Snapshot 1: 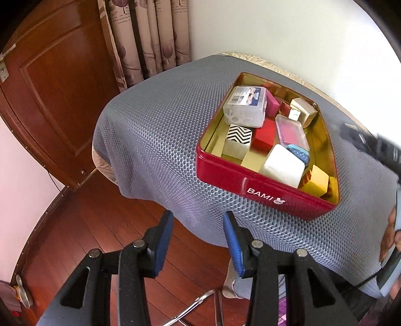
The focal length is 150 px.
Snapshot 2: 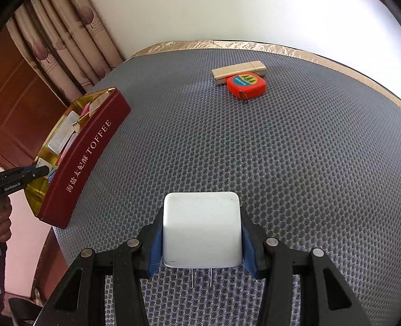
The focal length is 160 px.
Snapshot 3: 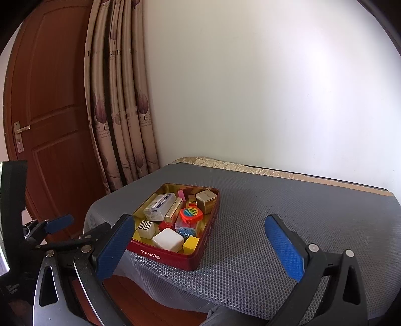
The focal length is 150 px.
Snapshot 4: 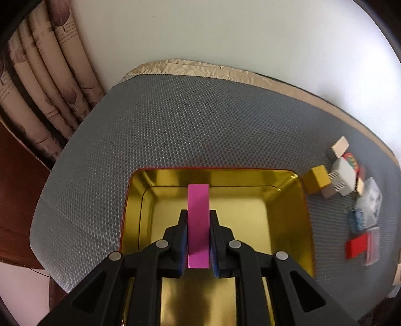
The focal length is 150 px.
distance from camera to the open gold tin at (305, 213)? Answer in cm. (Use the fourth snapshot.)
Roughly 12.6 cm from the viewpoint.
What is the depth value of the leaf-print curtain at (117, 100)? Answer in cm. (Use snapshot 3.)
I'd estimate 76.1 cm.
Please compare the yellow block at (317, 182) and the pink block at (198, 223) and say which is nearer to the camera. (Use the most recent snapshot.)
It looks like the pink block is nearer.
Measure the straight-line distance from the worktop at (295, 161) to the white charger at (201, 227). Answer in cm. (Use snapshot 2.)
It comes to 11.1 cm.
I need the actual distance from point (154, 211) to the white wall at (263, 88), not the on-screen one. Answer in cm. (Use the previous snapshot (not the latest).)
61.4 cm
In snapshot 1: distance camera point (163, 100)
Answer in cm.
Point (163, 100) sits about 28.1 cm away.
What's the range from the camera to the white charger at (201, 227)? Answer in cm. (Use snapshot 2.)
8.8 cm from the camera.
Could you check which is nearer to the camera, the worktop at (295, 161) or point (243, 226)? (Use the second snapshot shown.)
That would be point (243, 226).
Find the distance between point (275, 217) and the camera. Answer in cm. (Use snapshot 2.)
12.1 cm.
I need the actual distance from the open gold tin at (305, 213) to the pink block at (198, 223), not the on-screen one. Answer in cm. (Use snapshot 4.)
Roughly 11.0 cm in a straight line.
